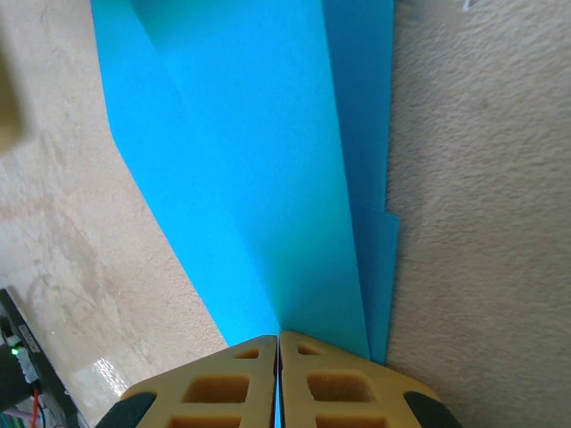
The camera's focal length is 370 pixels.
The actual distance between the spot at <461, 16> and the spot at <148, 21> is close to three inches.
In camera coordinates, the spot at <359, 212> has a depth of three inches.
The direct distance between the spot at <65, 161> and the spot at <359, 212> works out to six inches.
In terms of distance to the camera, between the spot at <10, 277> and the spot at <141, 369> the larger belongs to the spot at <10, 277>.
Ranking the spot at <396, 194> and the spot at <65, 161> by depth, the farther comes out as the spot at <65, 161>.
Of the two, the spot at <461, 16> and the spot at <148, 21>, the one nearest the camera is the spot at <461, 16>.
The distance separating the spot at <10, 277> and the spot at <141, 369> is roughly twelve inches.
